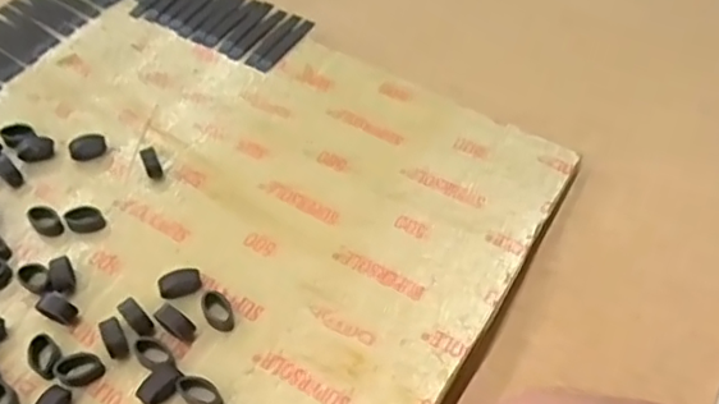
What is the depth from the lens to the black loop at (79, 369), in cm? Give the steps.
Edge pixels: (53, 369), (105, 369)
Real span across the line of sight: about 2.6 cm
Apparent span = 105 - 53 = 52 px
Focal length: about 730 px
Distance from the camera = focal length * real span / apparent span = 730 * 2.6 / 52 = 36.5 cm
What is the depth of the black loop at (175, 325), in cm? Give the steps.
Edge pixels: (159, 308), (194, 339)
Real span across the line of sight: about 2.4 cm
Apparent span = sqrt((194 - 159)^2 + (339 - 308)^2) = 47 px
Distance from the camera = focal length * real span / apparent span = 730 * 2.4 / 47 = 37.3 cm
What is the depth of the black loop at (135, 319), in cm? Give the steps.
Edge pixels: (123, 301), (150, 335)
Real span across the line of sight: about 2.3 cm
Apparent span = sqrt((150 - 123)^2 + (335 - 301)^2) = 43 px
Distance from the camera = focal length * real span / apparent span = 730 * 2.3 / 43 = 39.0 cm
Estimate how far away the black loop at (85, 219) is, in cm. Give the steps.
Edge pixels: (64, 219), (105, 219)
Real span across the line of sight: about 2.3 cm
Apparent span = 105 - 64 = 41 px
Distance from the camera = focal length * real span / apparent span = 730 * 2.3 / 41 = 41.0 cm
